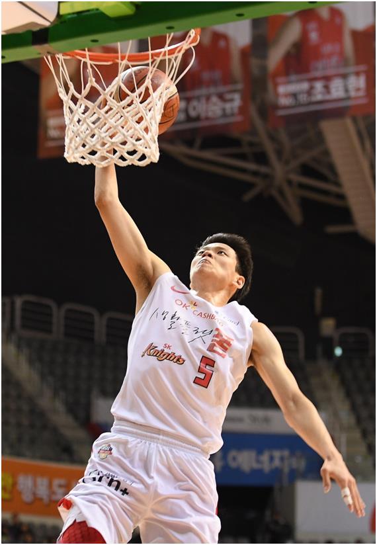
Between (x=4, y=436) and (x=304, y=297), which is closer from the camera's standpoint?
(x=4, y=436)

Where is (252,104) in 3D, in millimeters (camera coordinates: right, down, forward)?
(1322, -3488, 18109)

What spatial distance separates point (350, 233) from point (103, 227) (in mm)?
6441

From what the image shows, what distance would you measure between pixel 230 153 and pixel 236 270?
17.7 m

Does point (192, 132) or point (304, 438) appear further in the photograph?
point (192, 132)

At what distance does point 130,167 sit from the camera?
19484 millimetres

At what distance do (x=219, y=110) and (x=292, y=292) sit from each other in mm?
7955

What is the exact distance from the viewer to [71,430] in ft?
52.9

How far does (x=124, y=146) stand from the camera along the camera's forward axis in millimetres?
3844

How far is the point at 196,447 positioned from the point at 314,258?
57.9 feet

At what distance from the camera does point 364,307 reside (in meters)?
20.8

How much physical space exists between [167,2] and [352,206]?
15.1 meters

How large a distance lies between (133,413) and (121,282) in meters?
15.7

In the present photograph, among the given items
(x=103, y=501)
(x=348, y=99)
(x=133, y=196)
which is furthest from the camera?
(x=133, y=196)

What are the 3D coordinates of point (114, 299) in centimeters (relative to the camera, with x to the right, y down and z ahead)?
(-164, 59, 1928)

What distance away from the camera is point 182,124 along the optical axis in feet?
45.3

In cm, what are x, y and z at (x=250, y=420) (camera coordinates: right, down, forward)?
(118, 282, 1662)

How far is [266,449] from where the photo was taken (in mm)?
16078

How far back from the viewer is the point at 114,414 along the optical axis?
3.74m

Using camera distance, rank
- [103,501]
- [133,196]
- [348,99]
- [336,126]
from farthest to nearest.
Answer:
[133,196] → [336,126] → [348,99] → [103,501]

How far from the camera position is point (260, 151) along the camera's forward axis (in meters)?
20.8

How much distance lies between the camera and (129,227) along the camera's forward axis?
392cm

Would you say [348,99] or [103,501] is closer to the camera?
[103,501]
